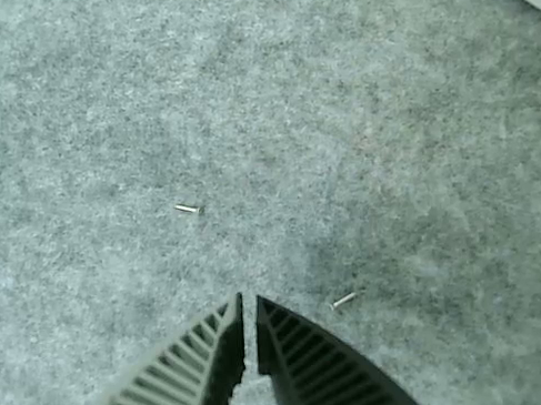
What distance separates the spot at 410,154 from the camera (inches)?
Roughly 5.8 inches from the viewpoint.
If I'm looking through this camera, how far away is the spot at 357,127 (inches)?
5.9 inches from the camera.
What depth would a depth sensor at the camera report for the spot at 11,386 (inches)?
6.2 inches from the camera.
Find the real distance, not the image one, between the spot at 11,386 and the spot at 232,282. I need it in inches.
I'd say 3.0 inches.
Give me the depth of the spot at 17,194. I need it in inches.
Maybe 6.3 inches.
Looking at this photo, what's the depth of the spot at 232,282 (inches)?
I'd say 5.9 inches.
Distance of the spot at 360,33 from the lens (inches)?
I'd say 6.0 inches.
